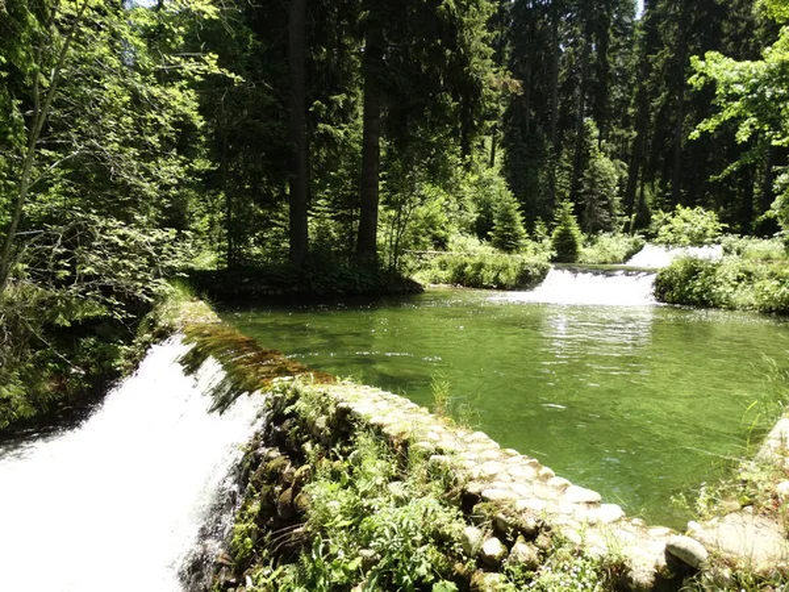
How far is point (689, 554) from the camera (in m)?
1.85
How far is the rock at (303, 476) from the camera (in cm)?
369.7
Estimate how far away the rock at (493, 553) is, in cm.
234.2
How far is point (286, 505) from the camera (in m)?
3.63
